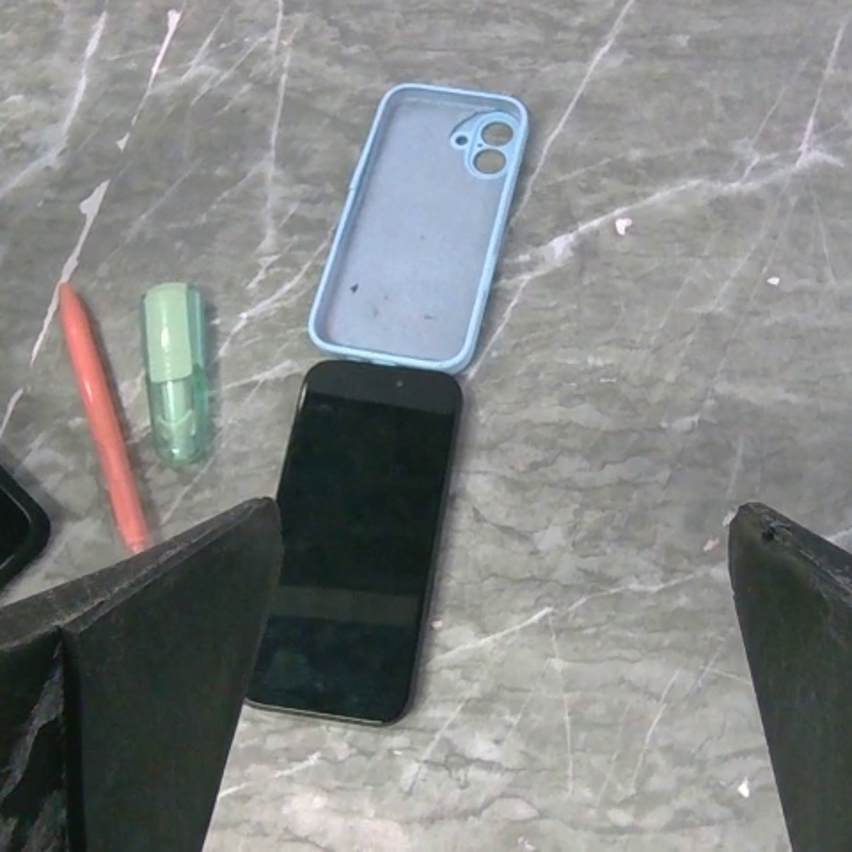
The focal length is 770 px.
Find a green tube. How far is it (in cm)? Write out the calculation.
Pixel: (176, 370)
Opposite edges: (146, 377), (208, 372)
Size in the image = √((208 − 146)² + (377 − 372)²) = 62 px
Physical size ≈ 2.6 cm
Distance = focal length × physical size ÷ size in the image = 770 × 2.6 ÷ 62 = 32.3 cm
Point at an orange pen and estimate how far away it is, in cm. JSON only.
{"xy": [102, 419], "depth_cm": 33.3}
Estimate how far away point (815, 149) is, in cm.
38.8
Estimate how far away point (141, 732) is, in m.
0.10
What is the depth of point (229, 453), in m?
0.34
